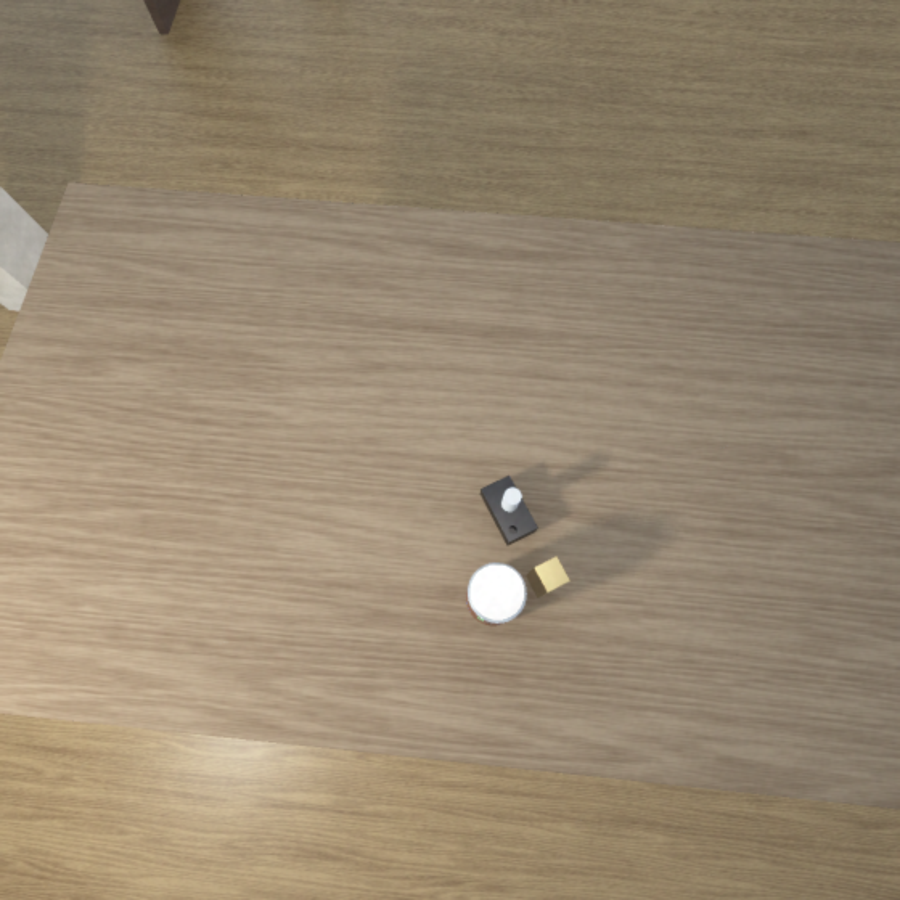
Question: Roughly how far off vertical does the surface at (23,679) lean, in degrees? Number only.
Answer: 90

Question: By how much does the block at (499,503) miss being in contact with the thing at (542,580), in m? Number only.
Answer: 0.049

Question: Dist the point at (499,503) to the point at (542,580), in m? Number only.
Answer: 0.138

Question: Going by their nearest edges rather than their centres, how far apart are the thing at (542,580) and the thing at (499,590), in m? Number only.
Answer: 0.021

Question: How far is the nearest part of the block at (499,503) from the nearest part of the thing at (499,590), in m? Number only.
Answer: 0.042

